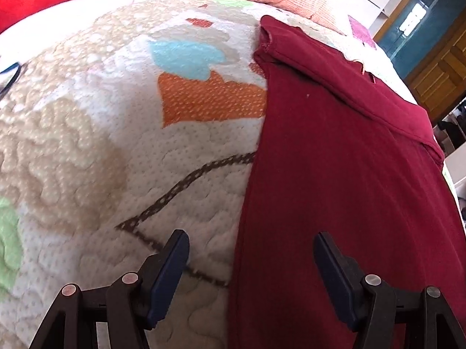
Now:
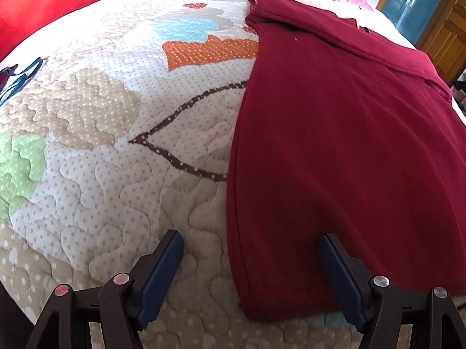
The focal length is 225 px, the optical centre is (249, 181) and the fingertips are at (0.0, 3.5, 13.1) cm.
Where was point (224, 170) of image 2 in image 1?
[225, 275]
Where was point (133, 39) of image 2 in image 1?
[125, 59]
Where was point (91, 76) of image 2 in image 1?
[71, 114]
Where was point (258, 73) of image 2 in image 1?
[265, 144]
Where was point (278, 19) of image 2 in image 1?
[290, 64]
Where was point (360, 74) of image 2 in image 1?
[364, 143]
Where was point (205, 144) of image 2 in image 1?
[203, 241]
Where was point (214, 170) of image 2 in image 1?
[214, 274]
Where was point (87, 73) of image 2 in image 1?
[67, 108]
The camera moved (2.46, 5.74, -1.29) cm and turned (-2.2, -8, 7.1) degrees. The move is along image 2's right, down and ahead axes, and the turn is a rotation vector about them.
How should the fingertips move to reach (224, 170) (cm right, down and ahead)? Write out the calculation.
Same point in image 1: (225, 275)
Lens distortion: small
Corrected for the turn = (225, 275) rotated by (2.2, 8, -7.1) degrees = (268, 265)
Parallax in y = 265 - 170 = 95 px
Pixels from centre = 265 - 181 = 84 px
Depth = (focal length · move down - pixels from centre · move ahead) / parallax = (225 · 5.74 - 84 · (-1.29)) / 95 = (1291.5 - (-108.36)) / 95 = 1399.86 / 95 = 14.7 cm
Right of the camera = (x - centre x) · depth / focal length = (224 - 249) · 14.7 / 225 = -1.6 cm
Down from the camera = (y - centre y) · depth / focal length = (170 - 181) · 14.7 / 225 = -0.7 cm
Offset = (right, down, depth) - fingertips = (-1.6, -0.7, 14.7) - (0.0, 3.5, 13.1) = (-1.6, -4.2, 1.6) cm
Between the fingers? no
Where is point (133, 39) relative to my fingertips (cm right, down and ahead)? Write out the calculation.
Same point in image 1: (125, 59)
Lens distortion: too large to triangulate
Depth ≈ 20.6 cm
Right of the camera ≈ -14.2 cm
Down from the camera ≈ -17.3 cm
Offset = (right, down, depth) - fingertips = (-14.2, -17.3, 20.6) - (0.0, 3.5, 13.1) = (-14.2, -20.8, 7.5) cm
Between the fingers? no
